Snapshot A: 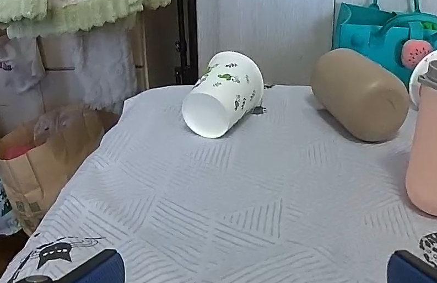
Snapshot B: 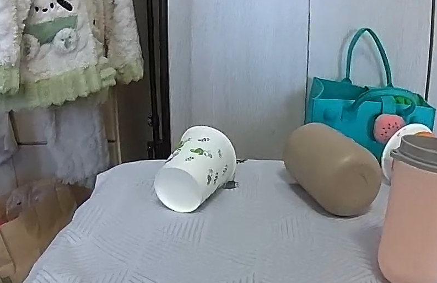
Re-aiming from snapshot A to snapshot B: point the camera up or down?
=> Up.
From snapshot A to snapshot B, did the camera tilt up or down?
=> Up.
